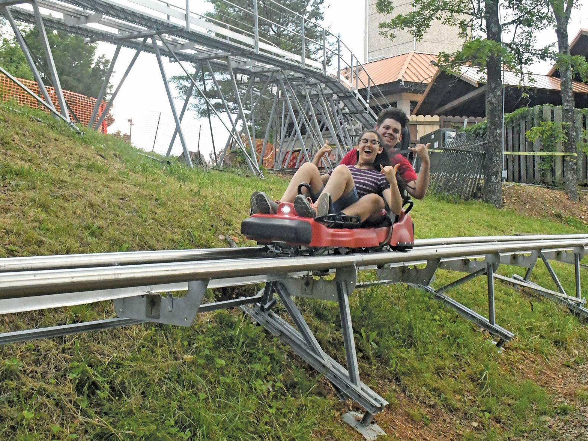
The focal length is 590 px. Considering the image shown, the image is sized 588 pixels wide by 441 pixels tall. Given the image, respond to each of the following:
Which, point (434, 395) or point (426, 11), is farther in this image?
point (426, 11)

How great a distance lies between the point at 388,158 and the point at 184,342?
2178 millimetres

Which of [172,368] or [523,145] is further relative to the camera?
[523,145]

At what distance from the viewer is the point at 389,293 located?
18.6 feet

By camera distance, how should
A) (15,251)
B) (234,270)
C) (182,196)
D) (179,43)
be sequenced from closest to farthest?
(234,270)
(15,251)
(182,196)
(179,43)

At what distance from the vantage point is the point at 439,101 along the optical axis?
22312 millimetres

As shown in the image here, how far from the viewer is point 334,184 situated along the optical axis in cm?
418

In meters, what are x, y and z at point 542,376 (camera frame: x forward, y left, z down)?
(4.98, -2.11, 1.32)

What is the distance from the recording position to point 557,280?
6.54 m

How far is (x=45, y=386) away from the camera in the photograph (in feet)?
9.69

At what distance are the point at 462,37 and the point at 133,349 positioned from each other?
13358mm

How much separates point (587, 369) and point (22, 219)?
4847 millimetres

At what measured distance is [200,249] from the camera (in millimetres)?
4033

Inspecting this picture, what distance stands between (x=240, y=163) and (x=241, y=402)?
11.6m

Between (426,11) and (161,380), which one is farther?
(426,11)

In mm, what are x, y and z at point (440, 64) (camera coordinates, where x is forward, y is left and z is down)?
(13584, -3393, -3610)

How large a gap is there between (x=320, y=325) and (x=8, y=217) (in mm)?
2421

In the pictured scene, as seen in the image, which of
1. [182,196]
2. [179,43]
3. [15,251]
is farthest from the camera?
[179,43]

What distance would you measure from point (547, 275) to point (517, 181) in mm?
8649

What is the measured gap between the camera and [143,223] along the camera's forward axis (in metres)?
5.00

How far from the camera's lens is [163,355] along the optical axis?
351cm

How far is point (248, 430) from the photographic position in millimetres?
3158

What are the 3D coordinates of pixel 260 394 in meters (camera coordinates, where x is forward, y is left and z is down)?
(3.45, 0.20, 1.02)
